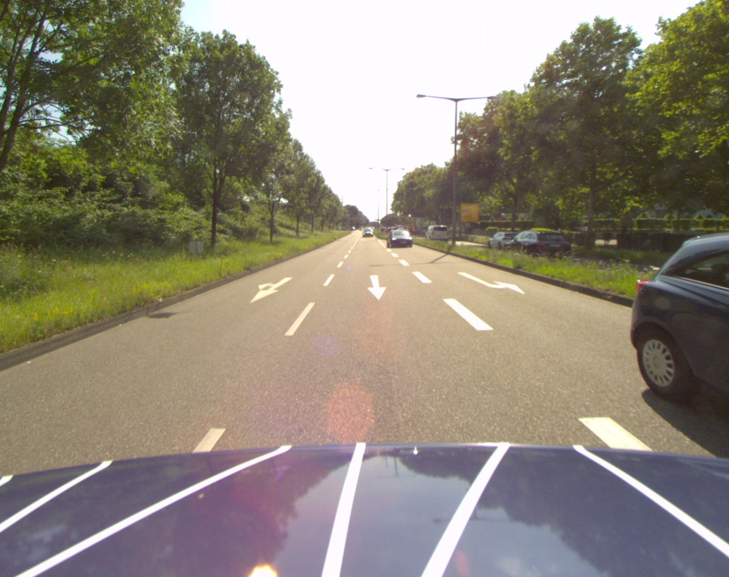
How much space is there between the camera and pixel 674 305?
3.52 m

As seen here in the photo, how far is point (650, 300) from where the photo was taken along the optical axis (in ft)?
12.7

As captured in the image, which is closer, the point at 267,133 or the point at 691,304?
the point at 691,304

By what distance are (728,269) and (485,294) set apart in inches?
294

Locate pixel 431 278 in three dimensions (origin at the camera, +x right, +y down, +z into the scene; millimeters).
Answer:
(2209, -383, 14090)

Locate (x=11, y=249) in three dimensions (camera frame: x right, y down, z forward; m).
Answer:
(-11.54, -1.31, 13.69)

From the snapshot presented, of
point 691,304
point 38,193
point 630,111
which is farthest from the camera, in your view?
point 630,111

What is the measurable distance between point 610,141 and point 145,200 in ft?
91.3

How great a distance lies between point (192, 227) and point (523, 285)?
2079 cm

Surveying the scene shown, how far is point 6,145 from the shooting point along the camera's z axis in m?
9.10

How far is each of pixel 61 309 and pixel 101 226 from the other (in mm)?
14308

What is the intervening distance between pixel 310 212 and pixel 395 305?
49052mm

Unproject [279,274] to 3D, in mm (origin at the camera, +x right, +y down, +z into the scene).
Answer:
(-3312, -588, 16459)

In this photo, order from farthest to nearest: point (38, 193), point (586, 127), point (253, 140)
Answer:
point (586, 127) > point (253, 140) > point (38, 193)

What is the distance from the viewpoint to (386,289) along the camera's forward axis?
39.2 feet

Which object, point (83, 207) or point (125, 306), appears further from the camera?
point (83, 207)

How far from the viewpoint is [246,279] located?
15176 mm

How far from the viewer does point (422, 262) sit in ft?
65.6

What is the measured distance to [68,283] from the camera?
429 inches

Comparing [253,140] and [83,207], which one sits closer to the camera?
[83,207]

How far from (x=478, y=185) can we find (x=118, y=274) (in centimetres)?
3387

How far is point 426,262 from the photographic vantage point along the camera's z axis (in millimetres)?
20160

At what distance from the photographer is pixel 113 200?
21.6m
